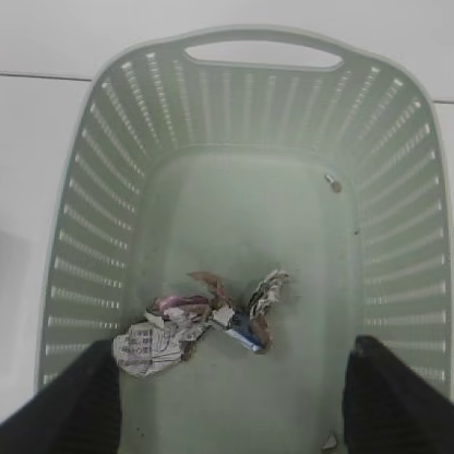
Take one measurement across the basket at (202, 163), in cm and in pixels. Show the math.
Actual size ≈ 15.9 cm
Opposite edges: (47, 275), (450, 275)
Size in the image = 450 - 47 = 403 px
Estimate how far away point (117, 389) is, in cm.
11.4
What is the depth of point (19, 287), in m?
0.299
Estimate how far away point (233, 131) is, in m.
0.293
